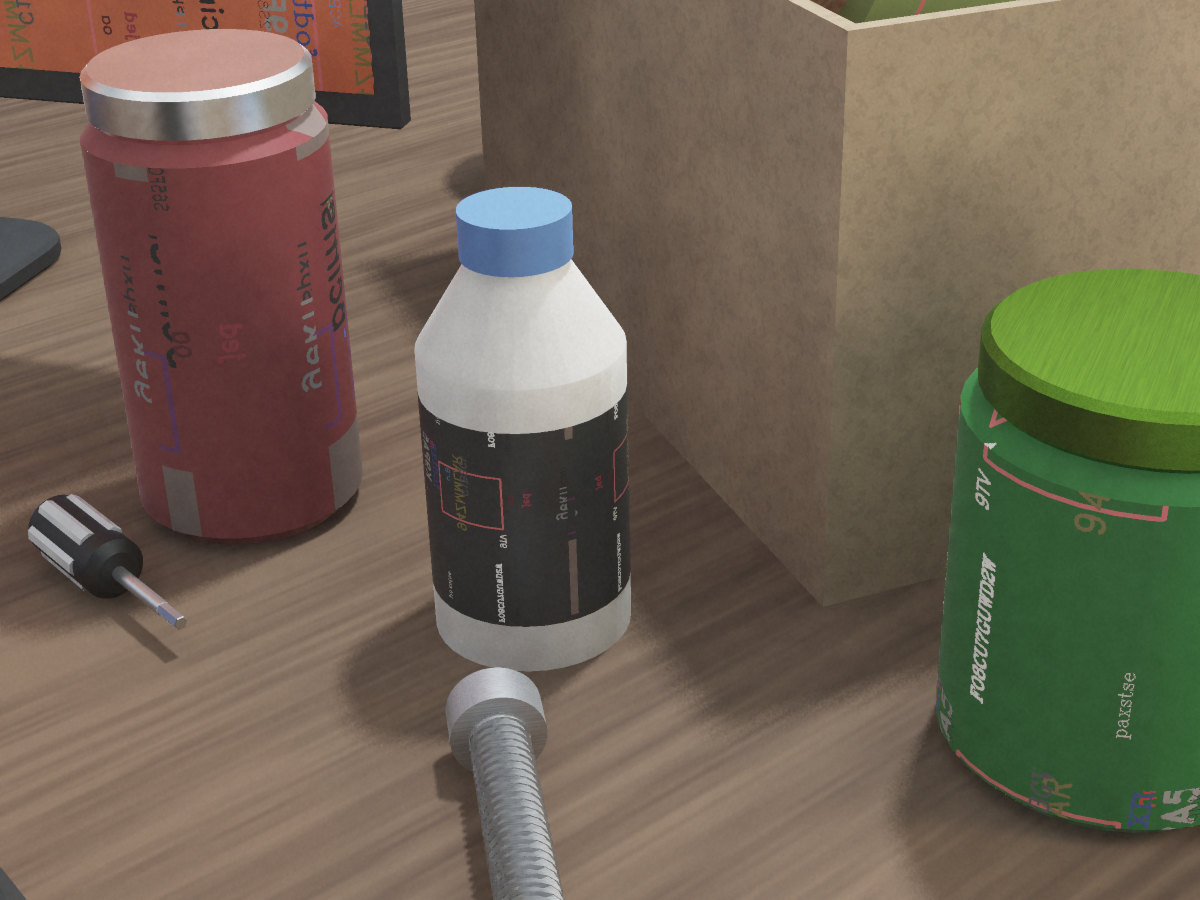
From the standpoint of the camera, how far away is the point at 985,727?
1.451 ft

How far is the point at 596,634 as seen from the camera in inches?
19.92

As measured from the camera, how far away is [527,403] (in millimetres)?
463

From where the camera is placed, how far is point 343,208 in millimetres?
816

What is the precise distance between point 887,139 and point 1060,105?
5.2 cm

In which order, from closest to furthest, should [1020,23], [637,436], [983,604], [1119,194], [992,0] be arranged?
[983,604]
[1020,23]
[1119,194]
[992,0]
[637,436]

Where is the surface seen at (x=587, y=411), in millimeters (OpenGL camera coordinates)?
(-3, 10, -471)

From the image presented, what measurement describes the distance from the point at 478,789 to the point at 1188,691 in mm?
168

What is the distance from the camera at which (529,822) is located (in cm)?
42.0

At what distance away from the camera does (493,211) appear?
0.465m

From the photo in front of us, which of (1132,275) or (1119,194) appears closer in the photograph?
(1132,275)

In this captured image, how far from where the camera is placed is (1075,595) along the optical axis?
407mm

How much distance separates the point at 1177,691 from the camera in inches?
16.22

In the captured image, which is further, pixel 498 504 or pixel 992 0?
pixel 992 0

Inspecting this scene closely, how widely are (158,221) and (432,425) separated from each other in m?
0.102

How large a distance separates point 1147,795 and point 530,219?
0.673 ft

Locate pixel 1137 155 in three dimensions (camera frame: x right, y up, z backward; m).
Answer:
(0.148, 0.081, -0.498)
